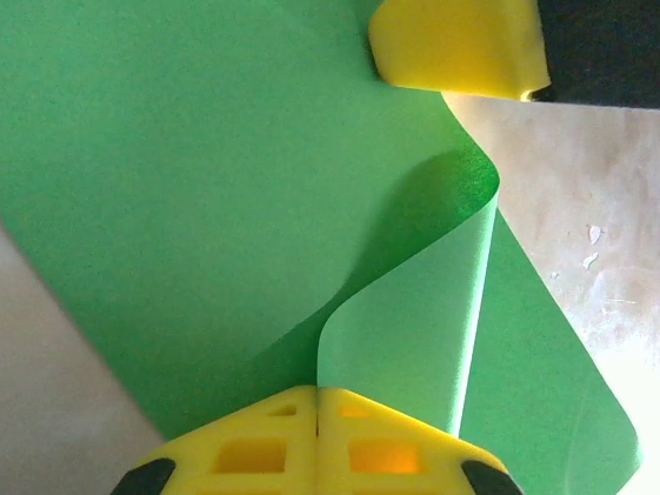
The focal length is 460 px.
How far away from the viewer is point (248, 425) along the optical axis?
0.244 feet

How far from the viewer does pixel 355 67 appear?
10.3cm

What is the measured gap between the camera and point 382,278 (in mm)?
106

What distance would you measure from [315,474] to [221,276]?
38 millimetres

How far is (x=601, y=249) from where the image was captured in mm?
175

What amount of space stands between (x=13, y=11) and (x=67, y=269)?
39 millimetres

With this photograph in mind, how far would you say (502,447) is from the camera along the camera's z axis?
139mm

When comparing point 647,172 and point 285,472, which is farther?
point 647,172

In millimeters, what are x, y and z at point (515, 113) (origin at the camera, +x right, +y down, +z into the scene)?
(56, -40, 140)

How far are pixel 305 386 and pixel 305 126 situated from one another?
5.2cm

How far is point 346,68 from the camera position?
0.101 metres

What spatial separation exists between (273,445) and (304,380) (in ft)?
0.080

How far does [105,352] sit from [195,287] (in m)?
0.018

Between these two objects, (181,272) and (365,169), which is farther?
(365,169)

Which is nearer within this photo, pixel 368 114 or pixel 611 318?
pixel 368 114

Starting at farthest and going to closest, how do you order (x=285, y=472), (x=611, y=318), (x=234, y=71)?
(x=611, y=318)
(x=234, y=71)
(x=285, y=472)

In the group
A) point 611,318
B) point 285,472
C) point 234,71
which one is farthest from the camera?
point 611,318

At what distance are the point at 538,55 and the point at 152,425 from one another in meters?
0.089

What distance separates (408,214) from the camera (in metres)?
0.112

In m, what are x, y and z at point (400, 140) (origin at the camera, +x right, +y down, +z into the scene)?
(0.017, -0.025, 0.110)

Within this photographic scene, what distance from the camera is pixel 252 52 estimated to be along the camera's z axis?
0.087 m

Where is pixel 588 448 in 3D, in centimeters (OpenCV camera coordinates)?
(9.2, 7.2, 16.7)

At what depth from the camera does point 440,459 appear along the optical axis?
2.56 inches
